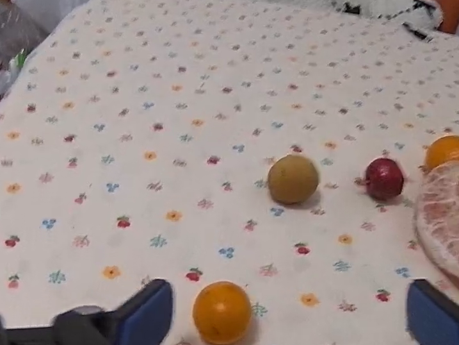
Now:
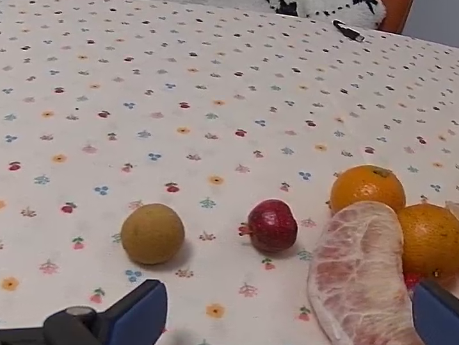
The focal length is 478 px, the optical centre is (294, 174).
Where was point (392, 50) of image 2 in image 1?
[456, 50]
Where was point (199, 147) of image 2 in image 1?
[311, 120]
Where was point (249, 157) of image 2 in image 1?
[353, 129]
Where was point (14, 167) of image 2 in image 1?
[157, 127]
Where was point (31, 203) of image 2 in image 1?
[180, 156]
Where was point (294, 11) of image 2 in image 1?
[359, 14]
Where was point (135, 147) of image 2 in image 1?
[259, 117]
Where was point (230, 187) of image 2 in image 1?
[342, 151]
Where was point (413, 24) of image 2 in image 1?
out of view
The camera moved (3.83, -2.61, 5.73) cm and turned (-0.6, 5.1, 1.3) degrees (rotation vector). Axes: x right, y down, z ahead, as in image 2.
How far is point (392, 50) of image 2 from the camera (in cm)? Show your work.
Same point in image 1: (456, 50)
Lens distortion: too large to triangulate
Estimated depth: about 52.2 cm
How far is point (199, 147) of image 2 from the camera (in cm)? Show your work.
Same point in image 1: (311, 120)
Lens distortion: small
Corrected for the turn = (311, 120) rotated by (0.6, -5.1, -1.3) degrees = (267, 115)
Disparity in x = 267 - 199 = 68 px
Pixels from centre = 267 - 294 = -27 px
Depth = (focal length * move right - pixels from centre * move ahead) / disparity = (478 * 3.83 - (-27) * 5.73) / 68 = (1830.74 - (-154.71)) / 68 = 1985.45 / 68 = 29.2 cm
